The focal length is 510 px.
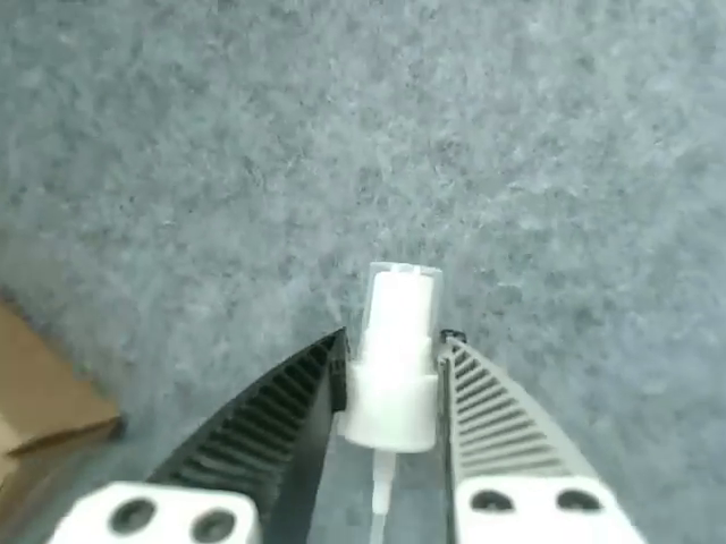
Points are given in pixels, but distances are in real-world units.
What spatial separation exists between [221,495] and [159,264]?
3.57 inches

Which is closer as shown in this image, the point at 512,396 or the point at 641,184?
the point at 512,396

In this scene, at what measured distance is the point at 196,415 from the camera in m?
0.146

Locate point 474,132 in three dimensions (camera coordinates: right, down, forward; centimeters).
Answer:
(3.1, -3.9, 14.3)

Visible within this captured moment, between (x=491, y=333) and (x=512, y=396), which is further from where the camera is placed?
(x=491, y=333)

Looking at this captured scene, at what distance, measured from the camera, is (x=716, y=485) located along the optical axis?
5.24 inches

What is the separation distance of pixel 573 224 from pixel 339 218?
64 mm

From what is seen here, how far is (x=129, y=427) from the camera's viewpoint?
14.8 cm

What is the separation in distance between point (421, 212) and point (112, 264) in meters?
0.091

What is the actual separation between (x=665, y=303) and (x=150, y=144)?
0.496ft

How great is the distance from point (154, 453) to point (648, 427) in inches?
5.32

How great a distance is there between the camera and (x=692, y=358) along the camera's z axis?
5.32 inches

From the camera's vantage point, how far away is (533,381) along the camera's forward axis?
138mm

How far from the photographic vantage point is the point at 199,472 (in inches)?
3.28

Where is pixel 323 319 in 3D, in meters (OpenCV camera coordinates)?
(-0.011, 0.013, 0.144)

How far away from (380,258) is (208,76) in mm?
75

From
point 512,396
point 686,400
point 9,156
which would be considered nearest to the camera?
point 512,396

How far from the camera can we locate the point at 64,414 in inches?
4.96

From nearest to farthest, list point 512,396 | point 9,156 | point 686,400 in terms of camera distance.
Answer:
point 512,396
point 686,400
point 9,156

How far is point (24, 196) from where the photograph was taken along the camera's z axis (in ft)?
0.508

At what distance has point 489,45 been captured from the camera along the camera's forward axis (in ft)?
0.473

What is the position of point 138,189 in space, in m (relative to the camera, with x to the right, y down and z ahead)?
(-0.066, -0.024, 0.151)

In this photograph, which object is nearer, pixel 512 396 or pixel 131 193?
pixel 512 396
